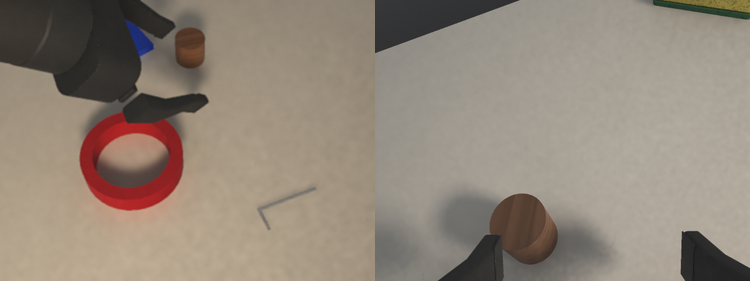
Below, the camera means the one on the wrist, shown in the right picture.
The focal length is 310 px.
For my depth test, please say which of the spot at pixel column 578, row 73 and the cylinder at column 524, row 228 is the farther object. the spot at pixel column 578, row 73
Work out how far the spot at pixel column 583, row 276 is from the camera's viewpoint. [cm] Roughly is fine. 18 cm
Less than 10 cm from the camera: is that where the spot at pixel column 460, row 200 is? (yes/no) no
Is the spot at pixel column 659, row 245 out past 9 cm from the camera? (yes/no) yes
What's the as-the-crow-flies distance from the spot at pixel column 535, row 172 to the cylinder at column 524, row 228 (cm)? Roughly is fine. 6 cm
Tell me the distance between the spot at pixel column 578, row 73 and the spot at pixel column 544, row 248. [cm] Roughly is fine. 16 cm
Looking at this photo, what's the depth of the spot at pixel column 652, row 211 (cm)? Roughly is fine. 20 cm
